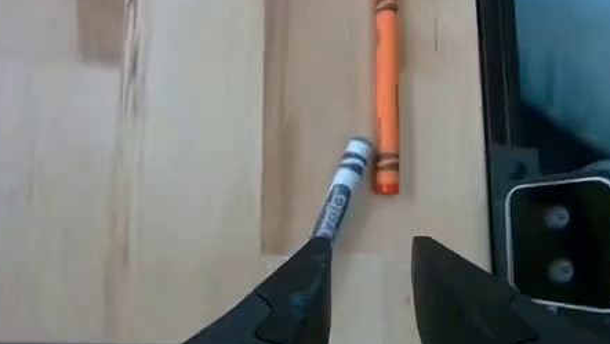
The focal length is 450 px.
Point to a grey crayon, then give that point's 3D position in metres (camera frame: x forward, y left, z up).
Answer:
[340, 192], at (0.149, -0.012, -0.007)

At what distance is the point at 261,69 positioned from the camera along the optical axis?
0.497ft

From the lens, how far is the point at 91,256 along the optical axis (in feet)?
0.418

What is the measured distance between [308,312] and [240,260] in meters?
0.076

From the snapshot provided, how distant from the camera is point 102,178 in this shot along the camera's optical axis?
0.131 m

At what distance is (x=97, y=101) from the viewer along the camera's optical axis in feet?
0.438

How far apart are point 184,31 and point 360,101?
64 mm

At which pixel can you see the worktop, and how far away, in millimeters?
(55, 137), 129 millimeters

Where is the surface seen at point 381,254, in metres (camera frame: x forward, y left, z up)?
(0.156, -0.027, -0.029)

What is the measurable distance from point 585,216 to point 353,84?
0.294ft

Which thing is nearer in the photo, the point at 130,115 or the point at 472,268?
the point at 472,268

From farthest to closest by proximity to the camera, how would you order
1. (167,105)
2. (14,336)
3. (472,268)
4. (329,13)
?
(329,13) → (167,105) → (14,336) → (472,268)

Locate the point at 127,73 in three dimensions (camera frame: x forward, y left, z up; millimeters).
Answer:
(137, 53, 29)

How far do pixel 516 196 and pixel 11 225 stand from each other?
16.2 cm

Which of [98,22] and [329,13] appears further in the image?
[329,13]

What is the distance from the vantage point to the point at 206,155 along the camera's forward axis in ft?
0.464

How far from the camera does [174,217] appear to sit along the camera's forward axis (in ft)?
0.446

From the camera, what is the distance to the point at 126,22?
0.139 metres

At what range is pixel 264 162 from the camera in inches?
5.80
